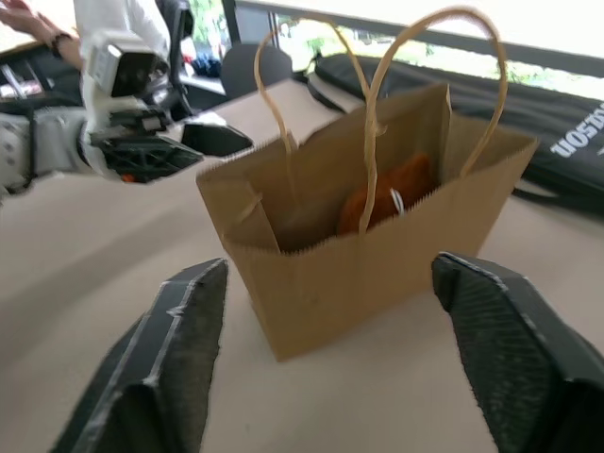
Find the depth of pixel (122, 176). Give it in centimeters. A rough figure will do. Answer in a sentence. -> The depth of pixel (122, 176) is 33 centimetres.
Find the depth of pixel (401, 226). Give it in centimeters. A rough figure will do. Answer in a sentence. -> The depth of pixel (401, 226) is 23 centimetres.
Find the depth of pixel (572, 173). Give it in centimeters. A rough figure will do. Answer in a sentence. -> The depth of pixel (572, 173) is 41 centimetres.
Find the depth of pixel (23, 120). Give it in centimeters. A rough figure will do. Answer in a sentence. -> The depth of pixel (23, 120) is 34 centimetres.
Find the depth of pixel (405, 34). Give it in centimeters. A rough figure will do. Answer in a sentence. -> The depth of pixel (405, 34) is 20 centimetres.
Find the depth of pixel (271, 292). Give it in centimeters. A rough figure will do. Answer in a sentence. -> The depth of pixel (271, 292) is 24 centimetres.
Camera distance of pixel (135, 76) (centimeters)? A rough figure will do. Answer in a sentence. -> From the lens, pixel (135, 76) is about 31 centimetres away.
